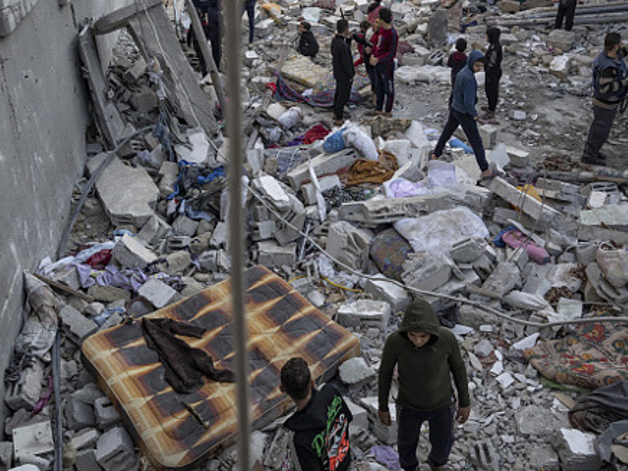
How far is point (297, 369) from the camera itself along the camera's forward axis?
3.41 metres

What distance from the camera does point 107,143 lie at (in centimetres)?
843

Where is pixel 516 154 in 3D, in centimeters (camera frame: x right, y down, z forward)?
(241, -96, 817)

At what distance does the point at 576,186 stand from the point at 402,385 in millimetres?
4665

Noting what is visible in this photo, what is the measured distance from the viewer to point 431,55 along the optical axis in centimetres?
1158

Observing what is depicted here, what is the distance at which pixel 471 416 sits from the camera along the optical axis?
5.00 metres

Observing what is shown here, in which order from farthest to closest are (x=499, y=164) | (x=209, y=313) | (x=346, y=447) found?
(x=499, y=164) → (x=209, y=313) → (x=346, y=447)

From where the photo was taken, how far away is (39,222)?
20.7 feet

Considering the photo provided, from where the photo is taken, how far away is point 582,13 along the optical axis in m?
12.7

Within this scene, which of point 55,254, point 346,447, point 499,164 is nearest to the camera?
point 346,447

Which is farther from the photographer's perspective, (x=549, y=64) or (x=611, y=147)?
(x=549, y=64)

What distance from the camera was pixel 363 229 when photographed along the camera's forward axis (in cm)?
688

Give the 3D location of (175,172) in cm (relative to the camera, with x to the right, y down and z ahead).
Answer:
(-154, -72, 787)

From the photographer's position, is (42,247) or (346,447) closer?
(346,447)

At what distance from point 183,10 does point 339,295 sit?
27.6ft

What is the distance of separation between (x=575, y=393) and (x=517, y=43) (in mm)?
8289

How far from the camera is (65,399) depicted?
203 inches

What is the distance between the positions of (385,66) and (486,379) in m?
5.14

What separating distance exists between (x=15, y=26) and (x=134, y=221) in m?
2.08

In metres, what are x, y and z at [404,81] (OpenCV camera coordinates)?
(1.42, -2.42, 10.80)

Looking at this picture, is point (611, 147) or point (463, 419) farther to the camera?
point (611, 147)

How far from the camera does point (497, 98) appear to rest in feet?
31.2

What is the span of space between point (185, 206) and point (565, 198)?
13.4ft
